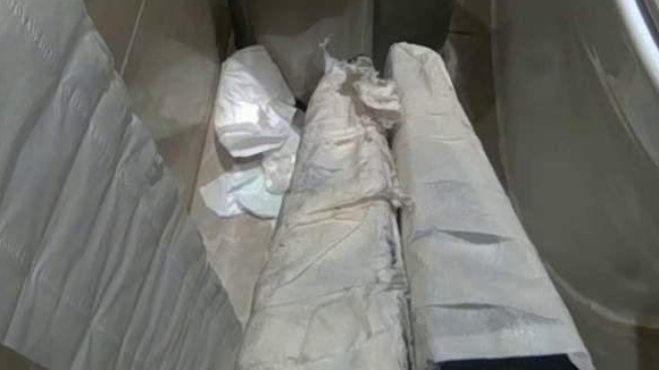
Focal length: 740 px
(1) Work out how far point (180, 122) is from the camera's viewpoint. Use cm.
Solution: 72.7
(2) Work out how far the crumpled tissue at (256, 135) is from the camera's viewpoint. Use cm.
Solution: 79.3
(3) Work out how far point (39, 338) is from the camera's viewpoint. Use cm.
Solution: 24.7
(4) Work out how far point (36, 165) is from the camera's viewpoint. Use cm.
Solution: 22.0
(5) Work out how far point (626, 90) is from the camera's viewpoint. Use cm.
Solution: 41.9
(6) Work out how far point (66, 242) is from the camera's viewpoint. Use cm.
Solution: 25.3
